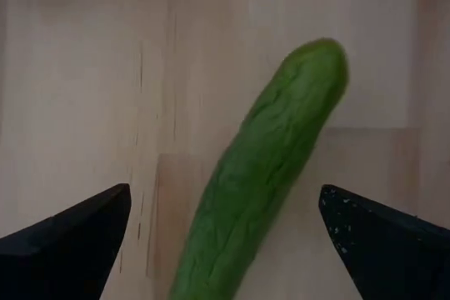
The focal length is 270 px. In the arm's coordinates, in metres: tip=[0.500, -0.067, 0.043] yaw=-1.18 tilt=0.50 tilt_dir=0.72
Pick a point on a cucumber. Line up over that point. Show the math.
Cucumber: pixel (258, 178)
Where the gripper would land: (232, 198)
Error right in the picture ≈ 0.011 m
Error up in the picture ≈ 0.008 m
Picture right, in the arm's axes = (cos(yaw), sin(yaw)) = (cos(-1.18), sin(-1.18)) = (0.381, -0.925)
Picture up, in the arm's axes = (-sin(yaw), cos(yaw)) = (0.925, 0.381)
Move = error right × picture right + error up × picture up = 0.011 × (0.381, -0.925) + 0.008 × (0.925, 0.381) = (0.012, -0.007) m
Target = tip + move = (0.500, -0.067) + (0.012, -0.007) = (0.512, -0.074) m
Distance to move = √(0.012² + (-0.007)²) = 0.014 m
Lined up to begin with (within 0.02 m)? 0.014 < 0.02, so yes
